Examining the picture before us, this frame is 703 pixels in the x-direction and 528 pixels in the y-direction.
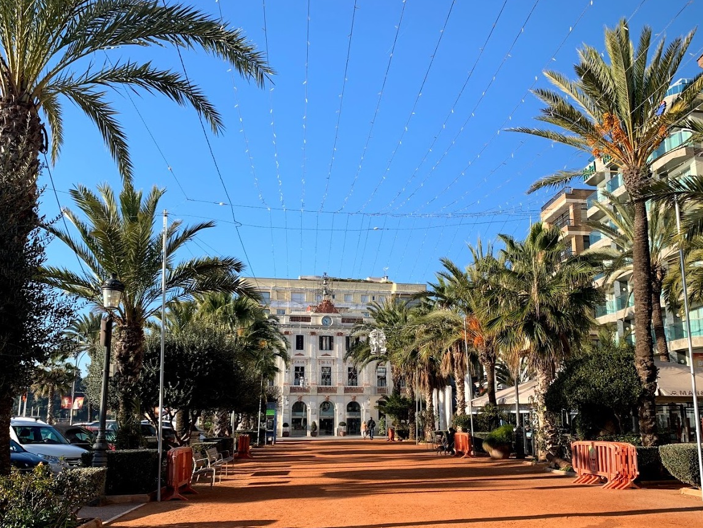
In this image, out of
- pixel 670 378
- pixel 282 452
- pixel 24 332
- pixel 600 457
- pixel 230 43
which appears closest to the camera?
pixel 24 332

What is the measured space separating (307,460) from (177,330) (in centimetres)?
878

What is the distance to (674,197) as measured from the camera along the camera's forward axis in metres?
15.5

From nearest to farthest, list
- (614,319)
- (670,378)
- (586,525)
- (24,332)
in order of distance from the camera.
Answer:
1. (24,332)
2. (586,525)
3. (670,378)
4. (614,319)

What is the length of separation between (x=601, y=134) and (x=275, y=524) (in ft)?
43.8

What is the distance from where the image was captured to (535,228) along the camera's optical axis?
26467mm

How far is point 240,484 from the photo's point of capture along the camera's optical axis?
18.7 meters

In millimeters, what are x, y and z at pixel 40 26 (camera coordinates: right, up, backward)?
(-5183, 3942, -10989)

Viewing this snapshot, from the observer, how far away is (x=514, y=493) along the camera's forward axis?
15413mm

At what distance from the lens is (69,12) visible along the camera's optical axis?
1115 cm

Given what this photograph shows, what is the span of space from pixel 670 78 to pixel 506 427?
53.7 ft

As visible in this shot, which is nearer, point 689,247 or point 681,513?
point 681,513

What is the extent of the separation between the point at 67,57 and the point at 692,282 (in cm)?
2407

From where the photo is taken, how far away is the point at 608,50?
17.4 metres

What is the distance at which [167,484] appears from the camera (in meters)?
15.1

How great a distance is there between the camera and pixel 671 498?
45.4 ft

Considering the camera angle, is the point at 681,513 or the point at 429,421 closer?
the point at 681,513

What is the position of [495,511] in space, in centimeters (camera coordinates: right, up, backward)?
(267, -458, -1232)

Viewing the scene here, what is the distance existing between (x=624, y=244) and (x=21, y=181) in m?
30.1

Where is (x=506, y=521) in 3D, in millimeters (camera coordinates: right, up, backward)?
(2583, -4287, -11055)

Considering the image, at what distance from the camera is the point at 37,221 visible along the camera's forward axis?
8.30 meters

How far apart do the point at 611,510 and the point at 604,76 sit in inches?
439

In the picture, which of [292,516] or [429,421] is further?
[429,421]
